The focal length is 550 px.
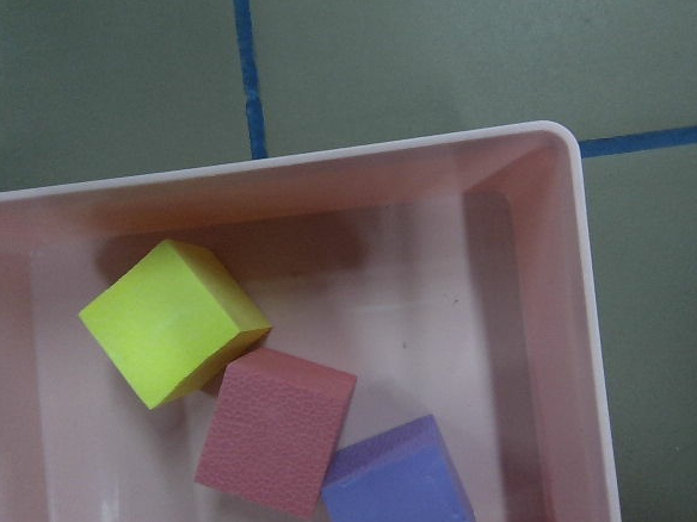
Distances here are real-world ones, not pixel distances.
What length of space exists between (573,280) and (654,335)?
11.9 centimetres

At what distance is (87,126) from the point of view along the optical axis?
35.7 cm

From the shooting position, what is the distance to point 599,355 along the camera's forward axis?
217 millimetres

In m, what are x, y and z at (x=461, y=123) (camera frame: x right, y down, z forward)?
(0.067, -0.082, 0.329)

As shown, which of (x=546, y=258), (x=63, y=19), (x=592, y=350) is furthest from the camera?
(x=63, y=19)

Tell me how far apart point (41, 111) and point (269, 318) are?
20.3 cm

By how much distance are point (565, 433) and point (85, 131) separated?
33.4cm

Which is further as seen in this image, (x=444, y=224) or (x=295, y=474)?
(x=444, y=224)

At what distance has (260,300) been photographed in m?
0.34

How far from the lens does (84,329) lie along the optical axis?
35.0cm

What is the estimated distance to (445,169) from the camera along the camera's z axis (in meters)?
0.27

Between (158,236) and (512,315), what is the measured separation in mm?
221

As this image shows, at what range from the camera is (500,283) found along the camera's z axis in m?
0.32

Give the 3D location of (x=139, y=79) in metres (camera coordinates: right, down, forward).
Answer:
(-0.134, -0.116, 0.354)

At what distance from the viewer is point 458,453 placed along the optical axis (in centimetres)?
31.9

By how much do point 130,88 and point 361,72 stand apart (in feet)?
0.48

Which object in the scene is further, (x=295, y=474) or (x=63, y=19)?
(x=63, y=19)

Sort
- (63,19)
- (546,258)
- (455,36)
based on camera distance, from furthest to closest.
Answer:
(63,19)
(455,36)
(546,258)

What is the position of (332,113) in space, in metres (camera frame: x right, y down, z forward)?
(-0.010, -0.090, 0.338)

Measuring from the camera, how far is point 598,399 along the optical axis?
0.22 meters

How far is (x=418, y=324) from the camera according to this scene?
32.5 cm

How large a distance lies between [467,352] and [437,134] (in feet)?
0.43

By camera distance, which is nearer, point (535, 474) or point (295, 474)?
point (295, 474)
